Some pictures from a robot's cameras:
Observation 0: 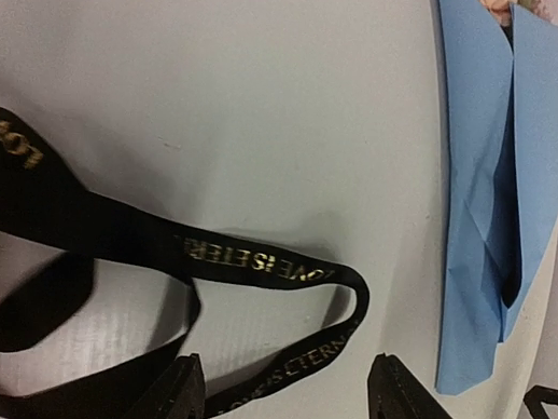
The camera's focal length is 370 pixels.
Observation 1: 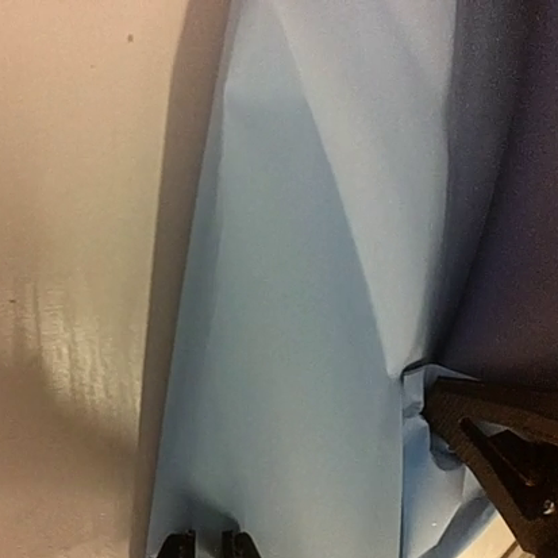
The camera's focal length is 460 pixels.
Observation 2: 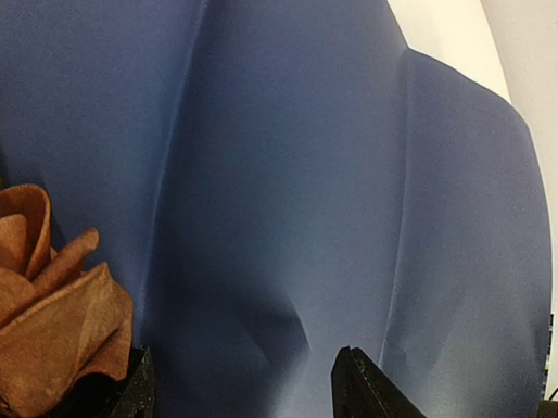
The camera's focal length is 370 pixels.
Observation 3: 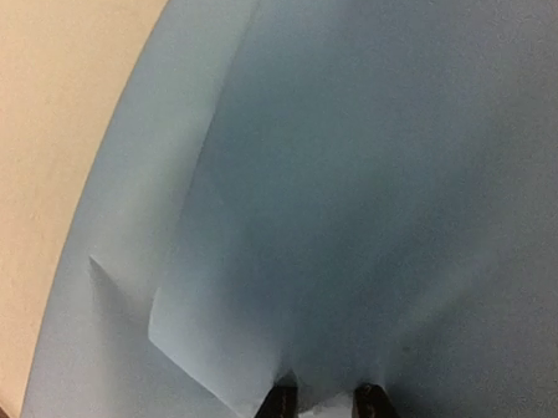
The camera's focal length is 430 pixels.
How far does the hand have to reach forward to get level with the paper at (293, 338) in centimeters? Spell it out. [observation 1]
four centimetres
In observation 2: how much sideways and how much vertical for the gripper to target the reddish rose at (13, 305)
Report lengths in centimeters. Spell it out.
left by five centimetres and up by four centimetres
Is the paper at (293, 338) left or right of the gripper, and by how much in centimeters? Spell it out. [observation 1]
right by two centimetres
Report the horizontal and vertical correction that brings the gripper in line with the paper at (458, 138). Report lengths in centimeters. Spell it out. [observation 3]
right by two centimetres and up by six centimetres
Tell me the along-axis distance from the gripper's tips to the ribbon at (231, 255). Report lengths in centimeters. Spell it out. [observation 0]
nine centimetres
